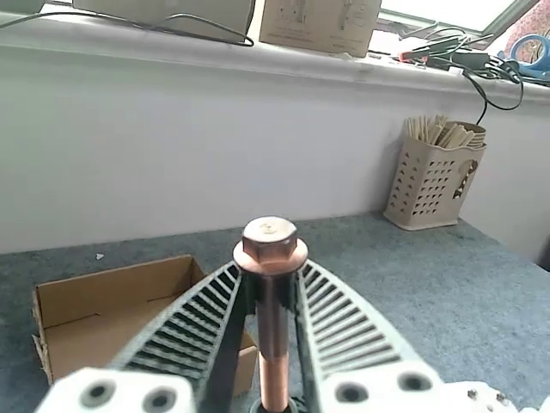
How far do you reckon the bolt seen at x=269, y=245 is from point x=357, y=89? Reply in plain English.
In the real scene, the bolt seen at x=269, y=245 and point x=357, y=89 are separated by 20.6 inches, point to point.
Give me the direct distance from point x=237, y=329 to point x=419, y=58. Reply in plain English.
The estimated distance from point x=419, y=58 to point x=237, y=329 is 27.0 inches.
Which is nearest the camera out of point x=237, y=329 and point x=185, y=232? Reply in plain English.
Between point x=185, y=232 and point x=237, y=329, the nearer to the camera turns out to be point x=237, y=329.
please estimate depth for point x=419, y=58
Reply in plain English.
Point x=419, y=58 lies at roughly 26.6 inches from the camera.
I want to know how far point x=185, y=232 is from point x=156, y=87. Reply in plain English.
Going straight from point x=185, y=232 to point x=156, y=87 covers 8.2 inches.
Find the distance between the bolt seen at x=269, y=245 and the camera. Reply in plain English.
The distance between the lens and the bolt seen at x=269, y=245 is 4.5 inches.
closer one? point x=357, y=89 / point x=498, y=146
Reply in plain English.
Comparing how far point x=357, y=89 and point x=498, y=146 are from the camera, the nearer is point x=357, y=89.
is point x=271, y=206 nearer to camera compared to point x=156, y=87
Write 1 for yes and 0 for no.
0
